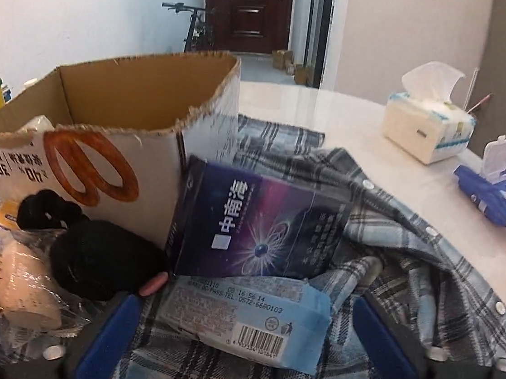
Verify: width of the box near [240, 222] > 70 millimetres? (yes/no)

No.

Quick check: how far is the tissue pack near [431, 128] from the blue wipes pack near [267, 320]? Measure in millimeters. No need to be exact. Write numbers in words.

Three hundred nine millimetres.

